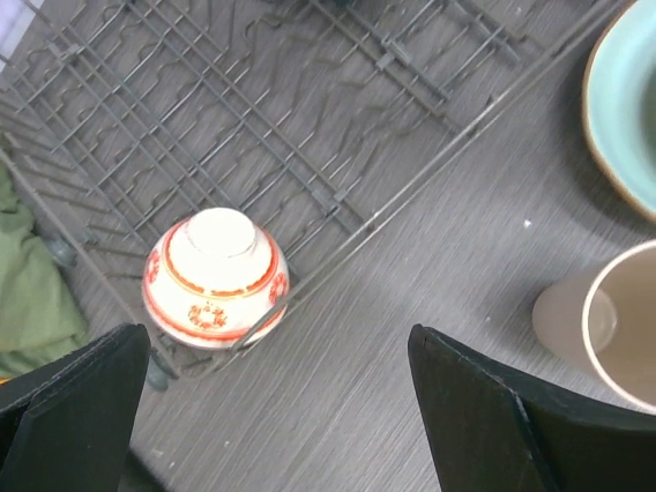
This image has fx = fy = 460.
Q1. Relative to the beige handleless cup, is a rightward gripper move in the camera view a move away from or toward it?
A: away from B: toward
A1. B: toward

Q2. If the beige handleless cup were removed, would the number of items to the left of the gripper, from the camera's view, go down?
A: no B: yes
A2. A: no

